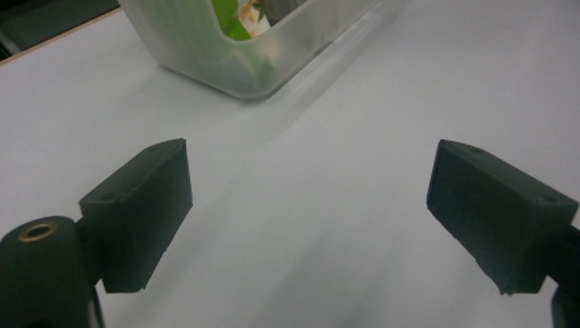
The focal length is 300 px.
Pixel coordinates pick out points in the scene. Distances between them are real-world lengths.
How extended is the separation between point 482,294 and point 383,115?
0.116m

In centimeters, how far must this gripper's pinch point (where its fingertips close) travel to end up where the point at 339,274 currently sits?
5.4

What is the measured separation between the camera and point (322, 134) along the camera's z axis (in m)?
0.191

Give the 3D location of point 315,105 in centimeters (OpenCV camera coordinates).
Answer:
(1.8, -4.1, 21.1)

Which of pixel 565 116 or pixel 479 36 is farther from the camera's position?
pixel 479 36

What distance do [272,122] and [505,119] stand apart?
149 mm

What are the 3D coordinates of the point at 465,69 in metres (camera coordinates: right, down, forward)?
(0.133, -0.072, 0.223)

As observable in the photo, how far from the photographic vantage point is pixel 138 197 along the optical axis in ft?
0.239

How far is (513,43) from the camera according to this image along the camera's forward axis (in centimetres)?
23.9

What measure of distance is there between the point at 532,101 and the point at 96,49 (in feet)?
1.250

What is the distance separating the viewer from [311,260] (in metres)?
0.139

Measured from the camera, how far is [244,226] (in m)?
0.154

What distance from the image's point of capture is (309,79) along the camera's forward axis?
23.1 cm

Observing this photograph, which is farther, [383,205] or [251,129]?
[251,129]

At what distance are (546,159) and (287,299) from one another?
16.0 centimetres

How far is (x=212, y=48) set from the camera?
0.614 ft

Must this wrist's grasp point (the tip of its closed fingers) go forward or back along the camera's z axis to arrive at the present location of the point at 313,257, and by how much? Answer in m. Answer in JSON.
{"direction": "forward", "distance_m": 0.028}

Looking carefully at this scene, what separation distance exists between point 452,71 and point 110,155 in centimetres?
25.1

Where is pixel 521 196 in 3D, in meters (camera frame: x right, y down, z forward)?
(0.051, 0.007, 0.065)

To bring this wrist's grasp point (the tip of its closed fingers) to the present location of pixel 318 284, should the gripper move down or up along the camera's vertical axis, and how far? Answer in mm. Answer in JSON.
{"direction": "down", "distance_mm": 51}

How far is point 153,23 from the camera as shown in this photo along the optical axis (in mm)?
209

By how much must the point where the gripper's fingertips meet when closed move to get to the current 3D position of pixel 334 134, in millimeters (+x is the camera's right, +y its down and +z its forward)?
(19, -21, 79)

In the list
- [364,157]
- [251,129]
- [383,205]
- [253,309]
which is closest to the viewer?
[253,309]

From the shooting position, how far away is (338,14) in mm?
244

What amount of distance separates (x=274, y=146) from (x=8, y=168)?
18.0 centimetres

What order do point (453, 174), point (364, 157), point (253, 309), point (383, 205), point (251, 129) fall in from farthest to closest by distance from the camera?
1. point (251, 129)
2. point (364, 157)
3. point (383, 205)
4. point (253, 309)
5. point (453, 174)
